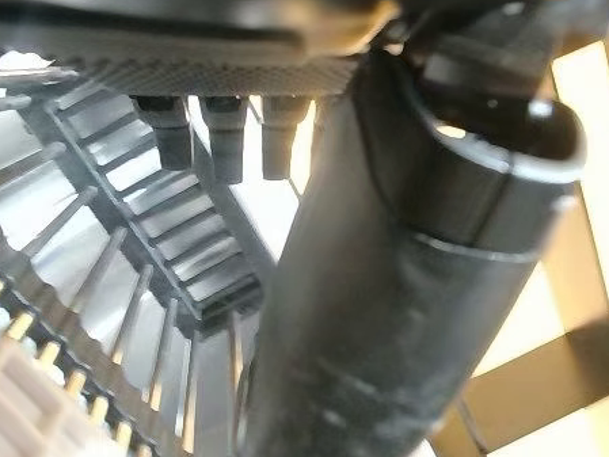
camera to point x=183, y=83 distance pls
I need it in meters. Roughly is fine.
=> Roughly 0.08 m.
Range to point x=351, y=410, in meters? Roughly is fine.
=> Roughly 0.07 m.
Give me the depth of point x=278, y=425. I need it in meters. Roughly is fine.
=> Roughly 0.07 m.
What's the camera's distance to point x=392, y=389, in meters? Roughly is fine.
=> Roughly 0.06 m.
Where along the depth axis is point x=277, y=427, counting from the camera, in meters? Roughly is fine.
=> Roughly 0.07 m.
